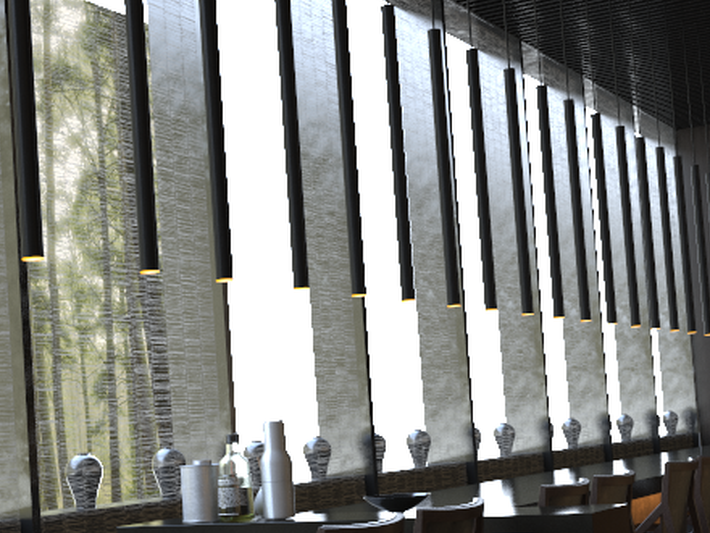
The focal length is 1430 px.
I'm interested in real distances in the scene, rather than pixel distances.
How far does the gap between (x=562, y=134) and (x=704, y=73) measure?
1.39m

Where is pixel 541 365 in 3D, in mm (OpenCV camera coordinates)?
(1406, 755, 10867)

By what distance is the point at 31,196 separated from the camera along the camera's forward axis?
3869mm

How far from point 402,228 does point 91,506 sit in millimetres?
1774

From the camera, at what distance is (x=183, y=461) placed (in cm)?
660

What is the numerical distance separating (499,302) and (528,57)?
2.25m

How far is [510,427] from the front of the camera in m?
10.3

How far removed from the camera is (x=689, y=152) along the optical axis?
15081 mm

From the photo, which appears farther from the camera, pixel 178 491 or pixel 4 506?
pixel 178 491

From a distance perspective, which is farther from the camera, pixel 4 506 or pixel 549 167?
pixel 549 167

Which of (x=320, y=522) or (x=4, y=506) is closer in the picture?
(x=320, y=522)

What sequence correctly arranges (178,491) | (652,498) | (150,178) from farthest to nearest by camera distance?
1. (652,498)
2. (178,491)
3. (150,178)

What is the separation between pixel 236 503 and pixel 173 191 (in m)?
2.19

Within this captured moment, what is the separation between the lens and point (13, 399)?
5546 millimetres

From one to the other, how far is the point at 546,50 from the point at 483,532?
25.3 feet

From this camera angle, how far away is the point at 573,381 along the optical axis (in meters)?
11.6

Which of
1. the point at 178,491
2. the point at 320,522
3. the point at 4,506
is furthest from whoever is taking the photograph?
the point at 178,491

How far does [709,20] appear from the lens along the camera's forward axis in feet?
36.1

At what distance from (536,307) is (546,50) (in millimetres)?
2128

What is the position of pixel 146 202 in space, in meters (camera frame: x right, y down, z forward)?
(-0.64, -0.19, 4.36)

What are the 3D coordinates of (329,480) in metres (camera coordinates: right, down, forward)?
(-0.14, 1.18, 7.80)

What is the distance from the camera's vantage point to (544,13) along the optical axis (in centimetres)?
1049

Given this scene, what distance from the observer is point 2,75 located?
568 cm
